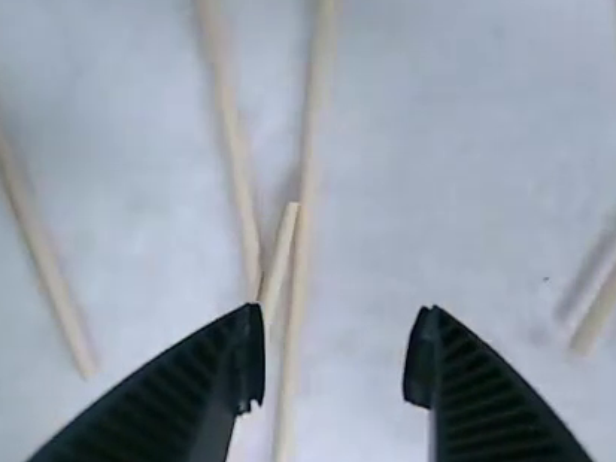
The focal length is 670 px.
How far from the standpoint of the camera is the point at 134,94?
195 millimetres

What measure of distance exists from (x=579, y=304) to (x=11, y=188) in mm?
185

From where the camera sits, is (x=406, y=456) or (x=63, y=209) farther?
(x=406, y=456)

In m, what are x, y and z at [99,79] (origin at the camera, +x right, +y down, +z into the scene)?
(-0.060, -0.044, 0.193)

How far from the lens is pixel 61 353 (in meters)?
0.207

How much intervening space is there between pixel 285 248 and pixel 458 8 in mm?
90

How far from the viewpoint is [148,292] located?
0.207 m

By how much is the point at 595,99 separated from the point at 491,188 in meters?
0.043

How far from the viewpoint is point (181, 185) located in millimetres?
202

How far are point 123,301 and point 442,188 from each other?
0.106 m

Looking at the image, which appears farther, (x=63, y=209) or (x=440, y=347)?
(x=63, y=209)

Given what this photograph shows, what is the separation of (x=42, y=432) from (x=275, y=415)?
73 mm

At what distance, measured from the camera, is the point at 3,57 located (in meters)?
0.189

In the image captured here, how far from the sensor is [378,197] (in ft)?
0.694

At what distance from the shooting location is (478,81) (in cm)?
20.8

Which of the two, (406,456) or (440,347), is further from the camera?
(406,456)

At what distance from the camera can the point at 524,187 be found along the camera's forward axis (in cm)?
21.7

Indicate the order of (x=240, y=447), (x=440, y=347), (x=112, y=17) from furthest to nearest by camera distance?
(x=240, y=447)
(x=112, y=17)
(x=440, y=347)

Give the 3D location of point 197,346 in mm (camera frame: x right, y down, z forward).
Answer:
(-19, 20, 117)

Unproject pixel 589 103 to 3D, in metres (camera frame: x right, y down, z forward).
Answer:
(0.089, -0.040, 0.215)

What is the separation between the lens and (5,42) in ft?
0.616

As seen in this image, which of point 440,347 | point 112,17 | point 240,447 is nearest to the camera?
point 440,347

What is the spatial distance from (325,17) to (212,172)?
0.057 meters
